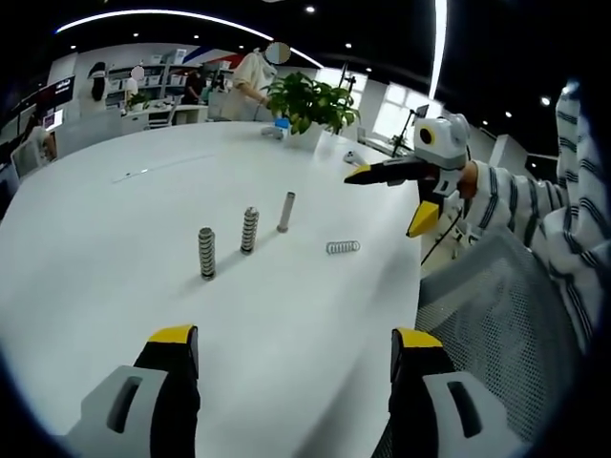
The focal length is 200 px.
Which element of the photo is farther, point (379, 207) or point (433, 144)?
point (379, 207)

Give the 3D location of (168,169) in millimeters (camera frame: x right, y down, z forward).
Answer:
(-302, -158, 373)

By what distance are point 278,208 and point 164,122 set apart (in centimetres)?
289.7

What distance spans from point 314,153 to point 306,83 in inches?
12.02

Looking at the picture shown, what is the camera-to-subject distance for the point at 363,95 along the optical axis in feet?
14.683

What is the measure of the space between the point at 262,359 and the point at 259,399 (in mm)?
36

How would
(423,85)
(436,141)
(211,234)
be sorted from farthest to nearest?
1. (423,85)
2. (436,141)
3. (211,234)

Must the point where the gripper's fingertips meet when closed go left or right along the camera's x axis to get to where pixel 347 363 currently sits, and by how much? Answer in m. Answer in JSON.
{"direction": "right", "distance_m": 0.040}

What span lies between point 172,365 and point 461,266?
1.126ft

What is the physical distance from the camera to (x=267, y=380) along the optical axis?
13.0 centimetres

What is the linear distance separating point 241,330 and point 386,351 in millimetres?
146

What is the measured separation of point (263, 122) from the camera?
1.385 meters

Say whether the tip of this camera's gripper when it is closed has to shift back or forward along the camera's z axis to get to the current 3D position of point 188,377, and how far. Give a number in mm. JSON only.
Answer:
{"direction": "back", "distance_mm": 55}

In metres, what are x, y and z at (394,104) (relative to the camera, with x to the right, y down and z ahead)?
(2.610, -3.695, 4.223)

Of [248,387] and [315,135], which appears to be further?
[315,135]

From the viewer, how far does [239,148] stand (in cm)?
60.6

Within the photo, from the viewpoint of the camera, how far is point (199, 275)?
0.632 ft

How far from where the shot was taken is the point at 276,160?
22.35 inches

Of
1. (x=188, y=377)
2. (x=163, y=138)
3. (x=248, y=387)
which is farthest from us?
(x=163, y=138)

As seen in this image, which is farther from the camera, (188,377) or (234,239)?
(234,239)

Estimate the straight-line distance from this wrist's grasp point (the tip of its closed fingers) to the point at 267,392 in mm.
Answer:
67

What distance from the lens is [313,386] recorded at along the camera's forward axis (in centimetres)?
13.3

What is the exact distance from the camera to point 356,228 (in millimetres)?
356

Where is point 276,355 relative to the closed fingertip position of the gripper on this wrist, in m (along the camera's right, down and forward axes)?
(-0.024, 0.040, 0.034)

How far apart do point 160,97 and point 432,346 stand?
6.452 meters

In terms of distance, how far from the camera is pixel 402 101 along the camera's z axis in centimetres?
409.3

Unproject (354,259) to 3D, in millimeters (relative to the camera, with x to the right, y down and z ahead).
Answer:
(79, 30, 284)
